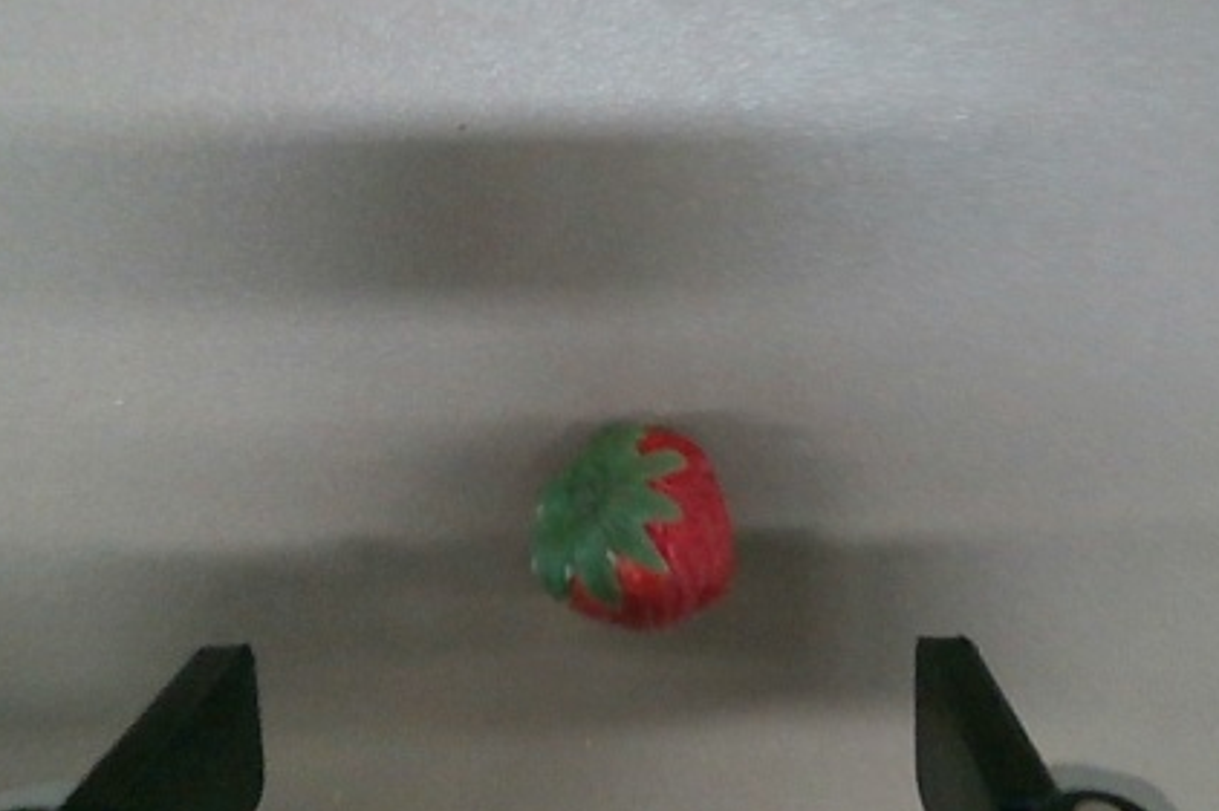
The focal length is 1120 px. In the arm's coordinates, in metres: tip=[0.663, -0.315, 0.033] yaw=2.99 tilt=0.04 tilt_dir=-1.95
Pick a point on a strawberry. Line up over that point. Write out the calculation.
Strawberry: pixel (634, 532)
Going straight down, the gripper lands at: (593, 622)
Gap right in the picture ~ 0.007 m
Gap up in the picture ~ 0.015 m
Picture right, in the arm's axes = (cos(yaw), sin(yaw)) = (cos(2.99), sin(2.99)) = (-0.989, 0.151)
Picture up, in the arm's axes = (-sin(yaw), cos(yaw)) = (-0.151, -0.989)
Move = gap right * picture right + gap up * picture up = 0.007 * (-0.989, 0.151) + 0.015 * (-0.151, -0.989) = (-0.009, -0.014) m
Target = tip + move = (0.663, -0.315) + (-0.009, -0.014) = (0.654, -0.329) m
Length of the move = sqrt((-0.009)**2 + (-0.014)**2) = 0.017 m
Lined up before the move (within 0.02 m)? 0.017 < 0.02, so yes
